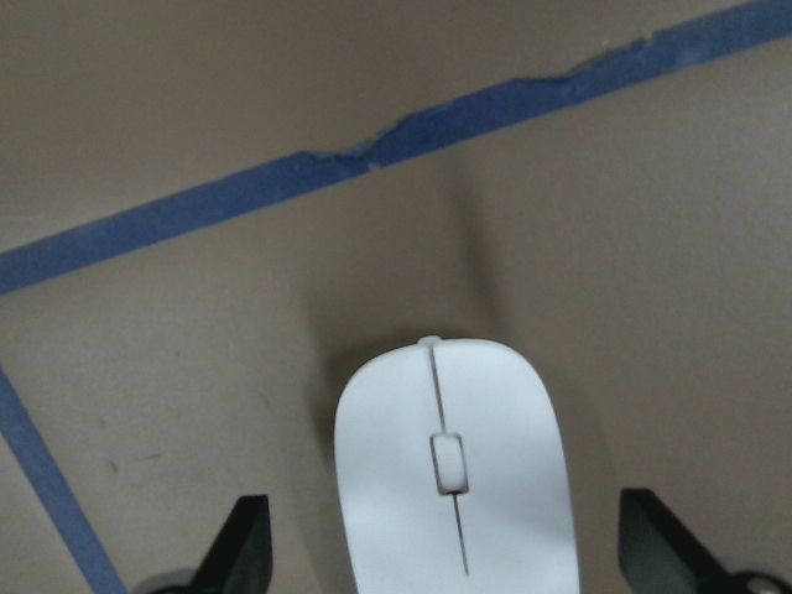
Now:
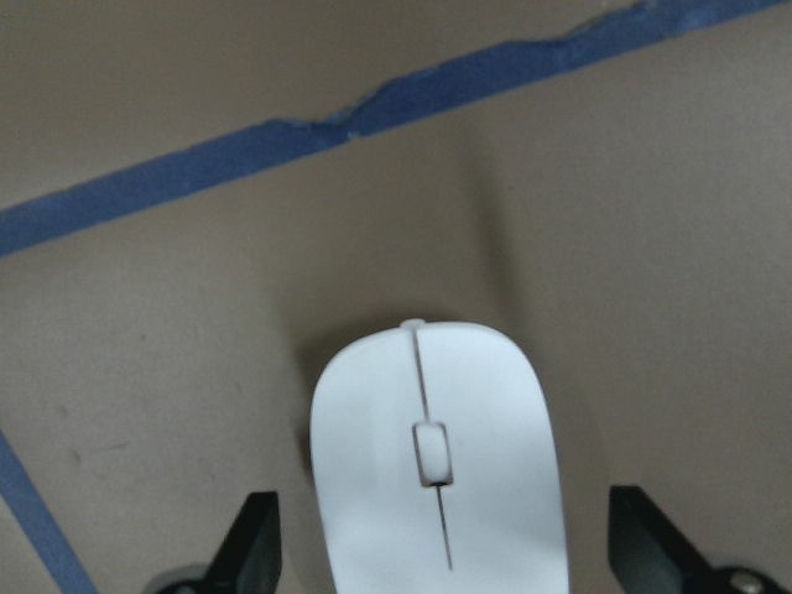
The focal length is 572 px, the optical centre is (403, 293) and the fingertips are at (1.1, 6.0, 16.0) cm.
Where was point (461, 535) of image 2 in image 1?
[477, 540]
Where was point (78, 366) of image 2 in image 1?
[117, 381]
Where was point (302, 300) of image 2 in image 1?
[326, 317]
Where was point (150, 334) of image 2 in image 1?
[184, 351]
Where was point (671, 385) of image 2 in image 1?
[675, 398]
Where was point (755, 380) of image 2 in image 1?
[757, 393]
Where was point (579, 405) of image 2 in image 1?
[588, 417]
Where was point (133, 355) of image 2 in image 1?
[168, 371]
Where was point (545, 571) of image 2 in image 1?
[556, 572]
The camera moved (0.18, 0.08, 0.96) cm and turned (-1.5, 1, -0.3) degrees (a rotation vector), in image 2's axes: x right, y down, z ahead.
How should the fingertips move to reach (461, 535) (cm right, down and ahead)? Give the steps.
Same point in image 1: (477, 540)
Lens distortion: small
Without the rotation = (477, 540) rotated by (1.5, -1, 0.3) degrees = (465, 522)
Shift in y = 522 − 535 = -13 px
Pixels from centre = 522 − 293 = 229 px
Depth = (focal length × move down − pixels from centre × move ahead) ÷ shift = (572 × 0.08 − 229 × 0.96) ÷ (-13) = (45.76 − 219.84) ÷ (-13) = -174.08 ÷ (-13) = 13.4 cm
Right of the camera = (x − centre x) × depth ÷ focal length = (461 − 403) × 13.4 ÷ 572 = 1.4 cm
Down from the camera = (y − centre y) × depth ÷ focal length = (535 − 293) × 13.4 ÷ 572 = 5.7 cm
Offset = (right, down, depth) − fingertips = (1.4, 5.7, 13.4) − (1.1, 6.0, 16.0) = (0.3, -0.3, -2.6) cm
Would the fingertips close on that exact spot? maybe
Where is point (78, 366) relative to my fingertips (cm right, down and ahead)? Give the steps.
Same point in image 1: (117, 381)
Lens distortion: small
Without the rotation = (117, 381) rotated by (1.5, -1, 0.3) degrees = (105, 365)
Shift in x = 105 − 78 = 27 px
Pixels from centre = 105 − 403 = -298 px
Depth = (focal length × move right − pixels from centre × move ahead) ÷ shift = (572 × 0.18 − (-298) × 0.96) ÷ 27 = (102.96 − (-286.08)) ÷ 27 = 389.04 ÷ 27 = 14.4 cm
Right of the camera = (x − centre x) × depth ÷ focal length = (78 − 403) × 14.4 ÷ 572 = -8.2 cm
Down from the camera = (y − centre y) × depth ÷ focal length = (366 − 293) × 14.4 ÷ 572 = 1.8 cm
Offset = (right, down, depth) − fingertips = (-8.2, 1.8, 14.4) − (1.1, 6.0, 16.0) = (-9.3, -4.2, -1.6) cm
Would the fingertips close on that exact spot? no
